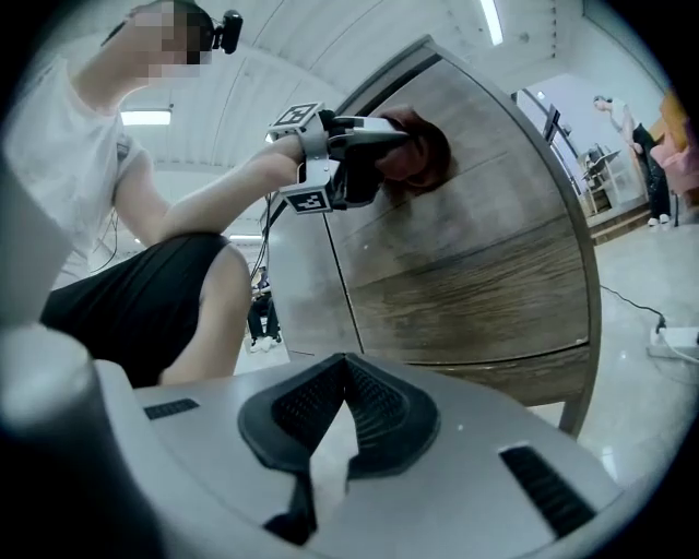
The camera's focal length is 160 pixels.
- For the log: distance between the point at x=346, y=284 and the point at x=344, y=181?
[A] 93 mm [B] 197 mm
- [B]
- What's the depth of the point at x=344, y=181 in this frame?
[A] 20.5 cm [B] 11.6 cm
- [A]
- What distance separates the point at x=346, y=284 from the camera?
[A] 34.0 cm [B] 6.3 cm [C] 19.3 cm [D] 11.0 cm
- [A]
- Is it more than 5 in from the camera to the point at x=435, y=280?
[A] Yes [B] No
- [A]
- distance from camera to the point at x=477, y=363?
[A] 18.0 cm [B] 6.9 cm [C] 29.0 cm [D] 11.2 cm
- [A]
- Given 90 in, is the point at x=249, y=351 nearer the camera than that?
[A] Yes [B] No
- [A]
